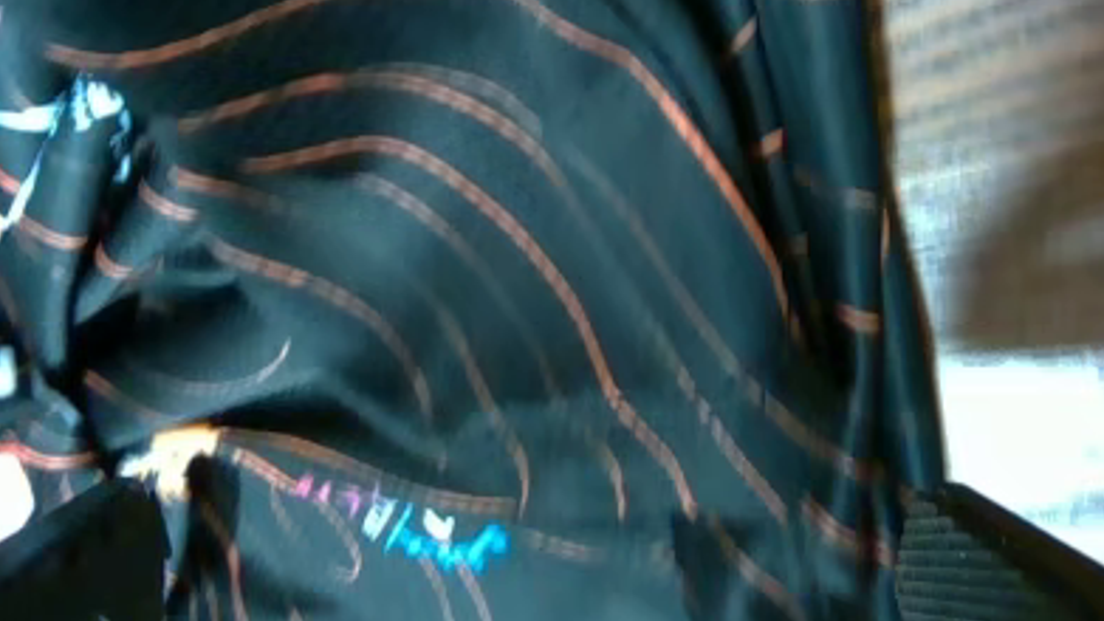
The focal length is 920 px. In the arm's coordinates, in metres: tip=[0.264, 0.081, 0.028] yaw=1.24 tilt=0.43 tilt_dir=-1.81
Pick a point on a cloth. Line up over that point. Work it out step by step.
Cloth: pixel (261, 151)
Spot straight below the gripper: (606, 404)
Offset right in the picture: about -0.037 m
Offset up in the picture: about 0.032 m
Picture right, in the arm's axes = (cos(yaw), sin(yaw)) = (cos(1.24), sin(1.24)) = (0.325, 0.946)
Picture up, in the arm's axes = (-sin(yaw), cos(yaw)) = (-0.946, 0.325)
Move = offset right * picture right + offset up * picture up = -0.037 * (0.325, 0.946) + 0.032 * (-0.946, 0.325) = (-0.042, -0.025) m
New position = tip + move = (0.264, 0.081) + (-0.042, -0.025) = (0.222, 0.056) m
Length of the move = sqrt((-0.042)^2 + (-0.025)^2) = 0.049 m
Already lined up (within 0.02 m)? 0.049 >= 0.02, so no
